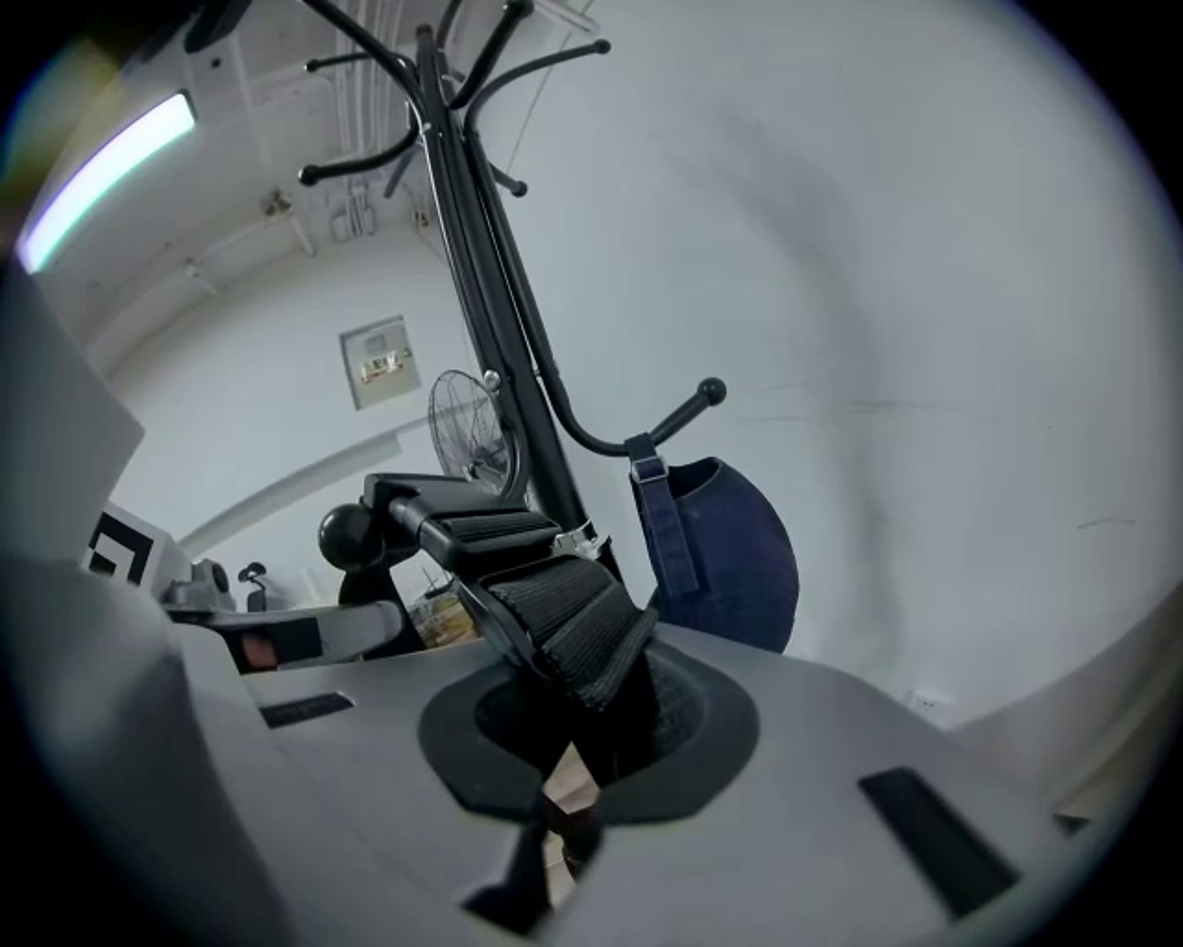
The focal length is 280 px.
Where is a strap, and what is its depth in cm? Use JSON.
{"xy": [651, 472], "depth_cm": 18.1}
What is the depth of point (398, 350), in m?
1.684
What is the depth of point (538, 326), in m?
0.176
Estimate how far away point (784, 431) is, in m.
0.424
